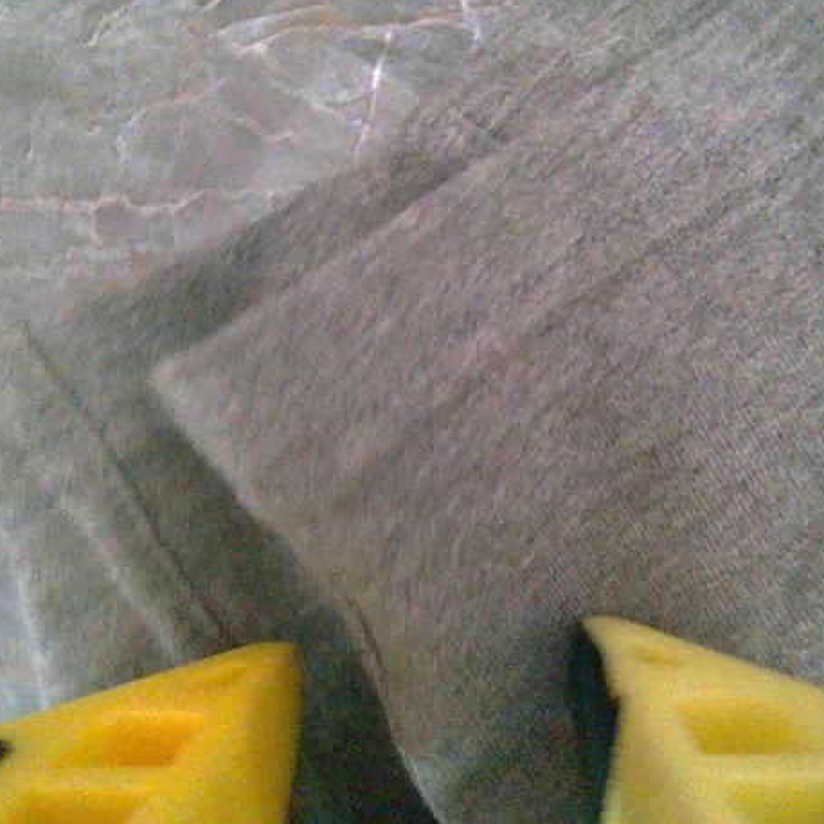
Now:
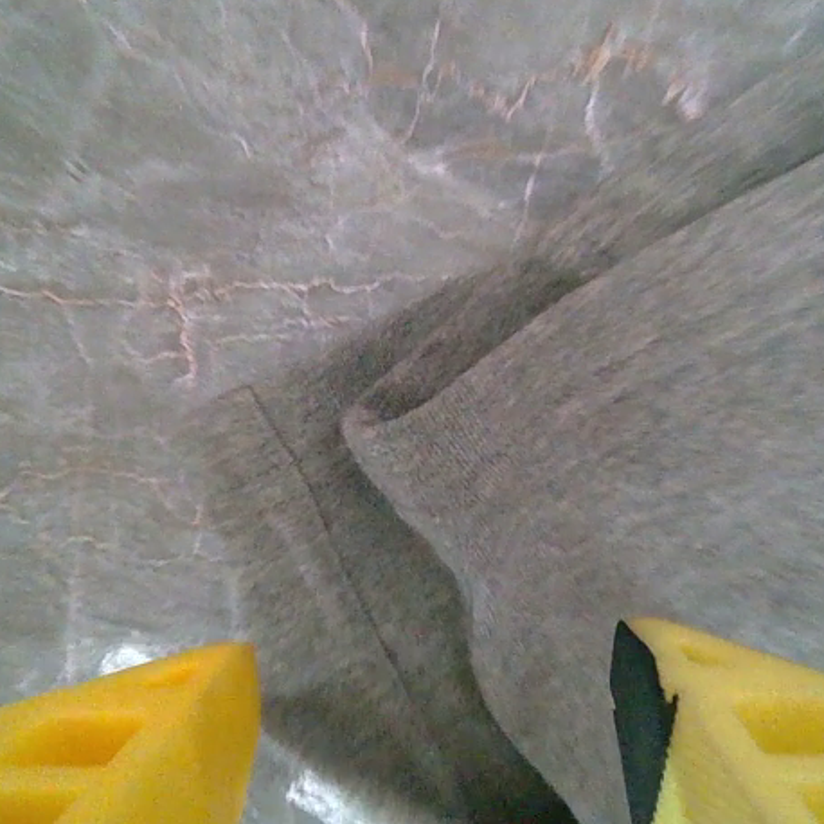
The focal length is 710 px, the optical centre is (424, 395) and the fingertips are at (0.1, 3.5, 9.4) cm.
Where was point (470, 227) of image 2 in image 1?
[301, 127]
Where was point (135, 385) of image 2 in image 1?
out of view
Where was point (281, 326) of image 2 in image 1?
[64, 258]
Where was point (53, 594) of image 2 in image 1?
out of view
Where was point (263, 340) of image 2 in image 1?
[42, 277]
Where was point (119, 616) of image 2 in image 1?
out of view
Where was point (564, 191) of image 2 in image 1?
[423, 78]
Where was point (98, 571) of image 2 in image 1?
out of view
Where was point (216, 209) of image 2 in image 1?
out of view
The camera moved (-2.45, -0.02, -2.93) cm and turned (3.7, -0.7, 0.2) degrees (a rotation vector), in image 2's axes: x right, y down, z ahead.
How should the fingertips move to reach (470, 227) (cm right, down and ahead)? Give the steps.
Same point in image 1: (301, 127)
Lens distortion: small
Without the rotation = (301, 127) rotated by (-3.7, 0.7, -0.2) degrees = (312, 179)
Shift in x = 312 − 470 = -158 px
Pixels from centre = 312 − 424 = -112 px
Depth = (focal length × move right − pixels from centre × move ahead) / shift = (710 × (-2.45) − (-112) × (-2.93)) / (-158) = (-1739.5 − 328.16) / (-158) = -2067.66 / (-158) = 13.1 cm
Right of the camera = (x − centre x) × depth / focal length = (470 − 424) × 13.1 / 710 = 0.8 cm
Down from the camera = (y − centre y) × depth / focal length = (227 − 395) × 13.1 / 710 = -3.1 cm
From the fingertips = (right, down, depth) − fingertips = (0.8, -3.1, 13.1) − (0.1, 3.5, 9.4) = (0.7, -6.6, 3.7) cm
Between the fingers? no
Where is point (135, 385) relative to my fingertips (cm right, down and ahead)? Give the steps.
Same point in image 1: out of view, so can't triangulate
Depth by eye ≈ 13.7 cm
Right of the camera = (x − centre x) × depth / focal length = (135 − 424) × 13.7 / 710 = -5.6 cm
Down from the camera = (y − centre y) × depth / focal length = (385 − 395) × 13.7 / 710 = -0.2 cm
From the fingertips = (right, down, depth) − fingertips = (-5.6, -0.2, 13.7) − (0.1, 3.5, 9.4) = (-5.7, -3.7, 4.3) cm
Between the fingers? no
